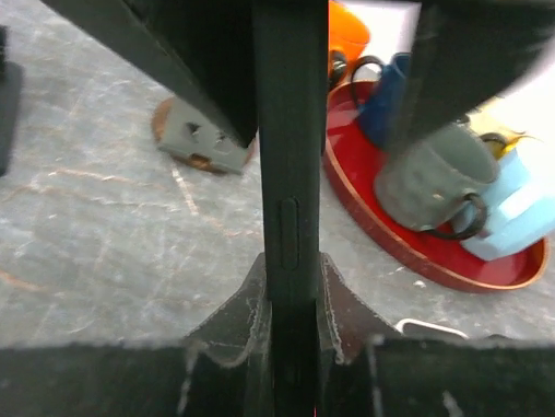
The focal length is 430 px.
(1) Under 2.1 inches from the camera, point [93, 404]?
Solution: yes
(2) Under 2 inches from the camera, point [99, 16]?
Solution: no
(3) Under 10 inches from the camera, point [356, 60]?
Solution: no
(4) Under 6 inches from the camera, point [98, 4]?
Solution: yes
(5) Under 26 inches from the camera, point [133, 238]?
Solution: yes
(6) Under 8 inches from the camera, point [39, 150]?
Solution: no
